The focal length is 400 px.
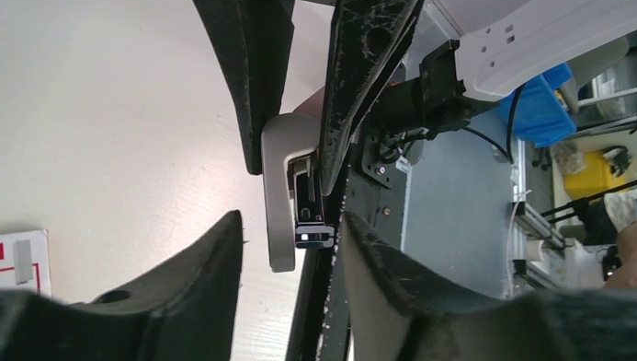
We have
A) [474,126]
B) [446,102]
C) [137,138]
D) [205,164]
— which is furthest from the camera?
[474,126]

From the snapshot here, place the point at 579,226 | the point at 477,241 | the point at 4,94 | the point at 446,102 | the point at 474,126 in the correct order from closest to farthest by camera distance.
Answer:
the point at 4,94 < the point at 446,102 < the point at 477,241 < the point at 474,126 < the point at 579,226

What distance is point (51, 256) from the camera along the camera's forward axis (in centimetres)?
25.0

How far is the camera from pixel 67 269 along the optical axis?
0.840 feet

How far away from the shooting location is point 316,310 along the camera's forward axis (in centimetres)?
41.5

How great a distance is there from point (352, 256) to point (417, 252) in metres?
0.47

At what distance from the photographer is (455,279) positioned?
622 millimetres

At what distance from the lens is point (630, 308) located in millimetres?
34

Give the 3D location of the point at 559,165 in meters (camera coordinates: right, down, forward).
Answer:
(2.208, -0.140, 3.739)

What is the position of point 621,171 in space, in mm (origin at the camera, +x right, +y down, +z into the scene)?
(2527, -73, 3416)

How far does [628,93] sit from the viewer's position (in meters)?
3.54

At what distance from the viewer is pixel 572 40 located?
0.32 m

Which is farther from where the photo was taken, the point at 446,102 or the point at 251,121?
the point at 446,102

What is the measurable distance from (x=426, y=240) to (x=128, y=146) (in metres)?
0.43

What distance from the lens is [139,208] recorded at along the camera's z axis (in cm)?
29.5

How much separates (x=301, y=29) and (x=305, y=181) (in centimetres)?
35.5

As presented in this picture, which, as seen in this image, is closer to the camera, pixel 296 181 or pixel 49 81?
pixel 296 181

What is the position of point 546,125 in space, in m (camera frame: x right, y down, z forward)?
(0.478, -0.115, 0.853)

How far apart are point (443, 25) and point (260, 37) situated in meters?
0.68

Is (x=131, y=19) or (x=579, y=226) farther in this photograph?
(x=579, y=226)

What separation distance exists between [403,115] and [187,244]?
11.82 inches

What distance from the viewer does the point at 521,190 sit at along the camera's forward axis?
895 mm

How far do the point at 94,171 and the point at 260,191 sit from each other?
5.91 inches
